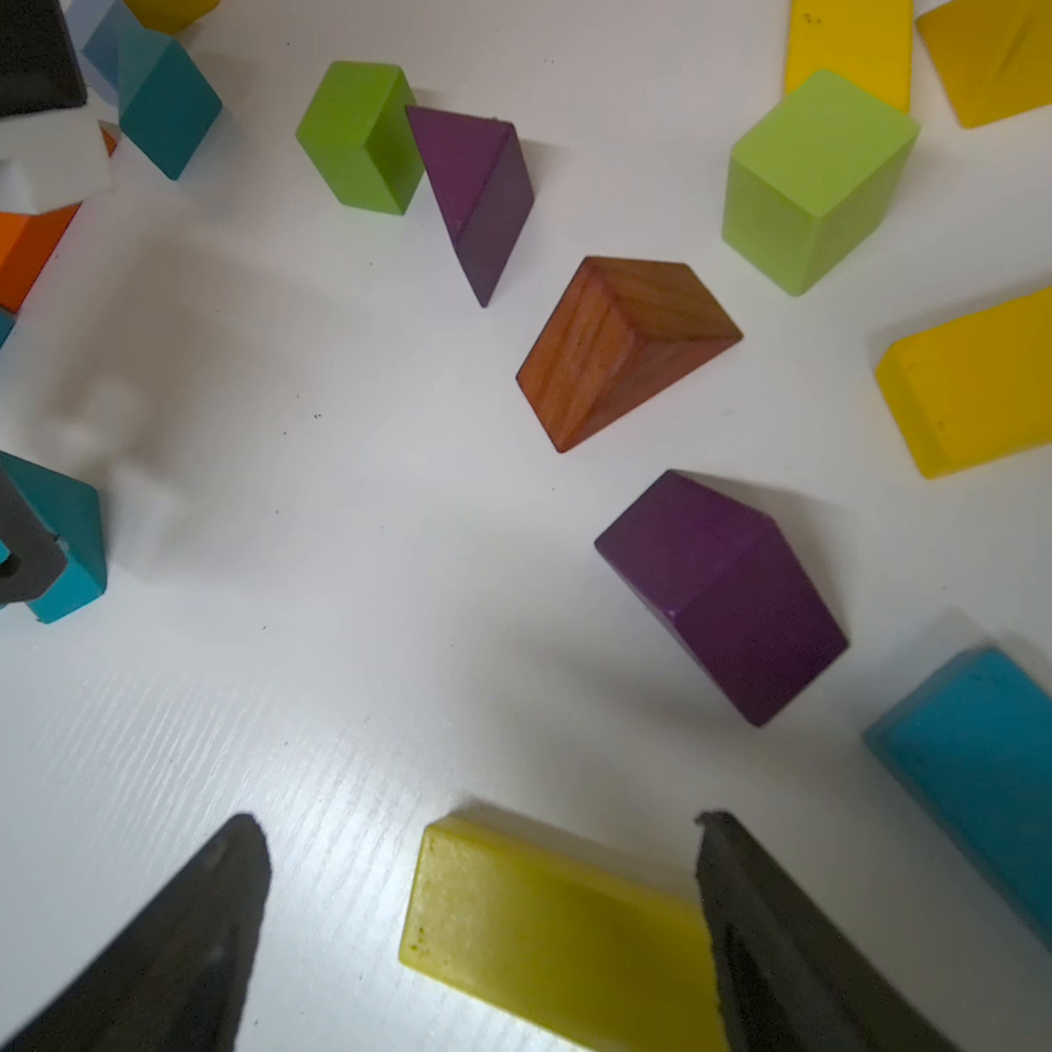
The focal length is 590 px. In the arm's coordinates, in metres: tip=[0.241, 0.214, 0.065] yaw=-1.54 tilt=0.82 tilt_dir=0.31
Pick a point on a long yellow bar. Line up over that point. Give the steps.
Long yellow bar: at (852, 38)
Spot straight below the gripper: (543, 805)
Gap right in the image ≈ 0.097 m
Gap up in the image ≈ 0.189 m
Image right, in the arm's axes = (cos(yaw), sin(yaw)) = (cos(-1.54), sin(-1.54)) = (0.031, -1.000)
Image up, in the arm's axes = (-sin(yaw), cos(yaw)) = (1.000, 0.031)
Move = gap right × image right + gap up × image up = 0.097 × (0.031, -1.000) + 0.189 × (1.000, 0.031) = (0.192, -0.091) m
Goal = tip + move = (0.241, 0.214) + (0.192, -0.091) = (0.433, 0.123) m
Distance to move = √(0.192² + (-0.091)²) = 0.212 m
Lined up already (within 0.02 m)? 0.212 ≥ 0.02, so no
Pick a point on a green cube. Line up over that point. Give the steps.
Green cube: at (817, 162)
Spot straight below the gripper: (543, 805)
Gap right in the image ≈ 0.076 m
Gap up in the image ≈ 0.138 m
Image right, in the arm's axes = (cos(yaw), sin(yaw)) = (cos(-1.54), sin(-1.54)) = (0.031, -1.000)
Image up, in the arm's axes = (-sin(yaw), cos(yaw)) = (1.000, 0.031)
Move = gap right × image right + gap up × image up = 0.076 × (0.031, -1.000) + 0.138 × (1.000, 0.031) = (0.140, -0.072) m
Goal = tip + move = (0.241, 0.214) + (0.140, -0.072) = (0.381, 0.142) m
Distance to move = √(0.140² + (-0.072)²) = 0.157 m
Lined up already (within 0.02 m)? 0.157 ≥ 0.02, so no
